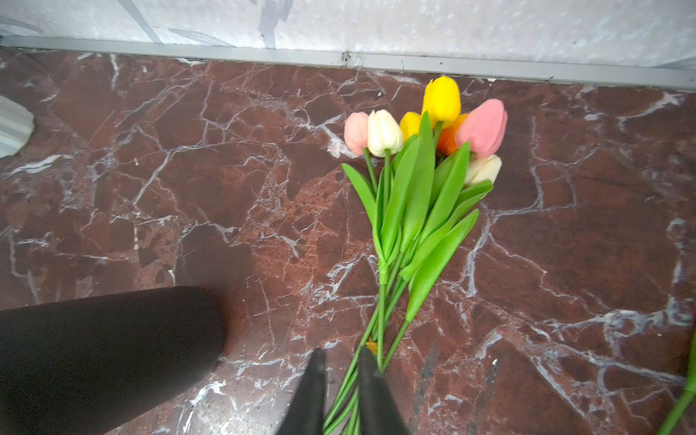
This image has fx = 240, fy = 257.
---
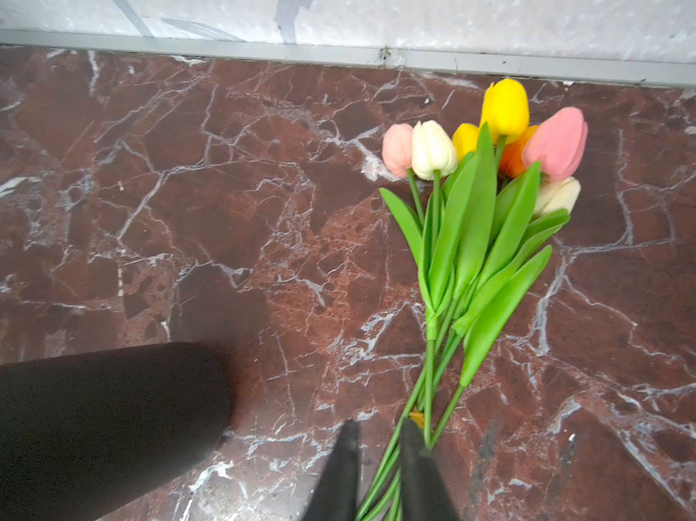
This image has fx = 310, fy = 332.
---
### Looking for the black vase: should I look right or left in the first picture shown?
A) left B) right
A

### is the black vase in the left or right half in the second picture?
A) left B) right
A

